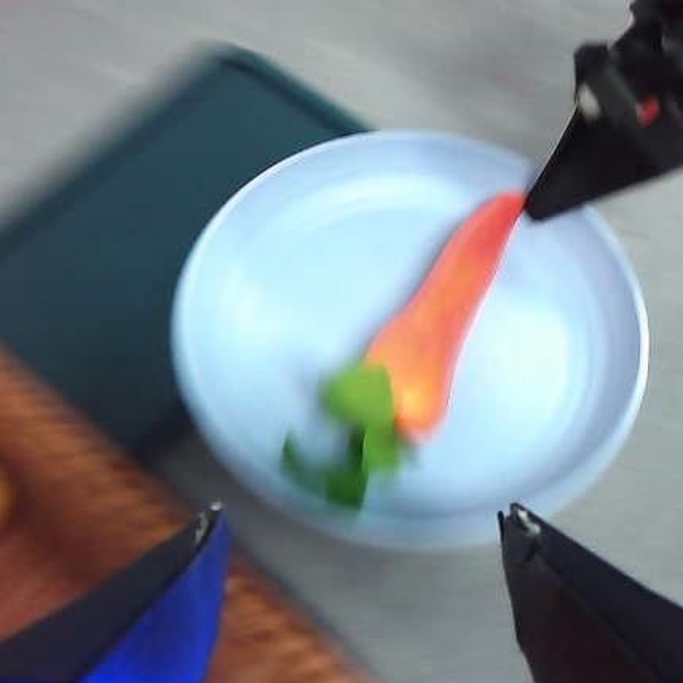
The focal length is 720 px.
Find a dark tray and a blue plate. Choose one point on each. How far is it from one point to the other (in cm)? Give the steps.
Dark tray: at (71, 272), depth ≈ 40.2 cm
Blue plate: at (310, 240), depth ≈ 37.5 cm
Difference across the image ≈ 13.5 cm
Depth difference = 40.2 - 37.5 = 2.7 cm
Distance = √(difference across the image² + depth difference²) = √(13.5² + 2.7²) = 13.8 cm
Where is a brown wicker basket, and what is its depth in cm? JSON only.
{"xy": [86, 481], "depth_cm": 29.5}
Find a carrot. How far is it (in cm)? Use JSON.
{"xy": [444, 311], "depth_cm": 33.6}
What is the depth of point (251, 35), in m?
0.49
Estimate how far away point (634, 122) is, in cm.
30.3
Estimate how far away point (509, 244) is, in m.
0.38
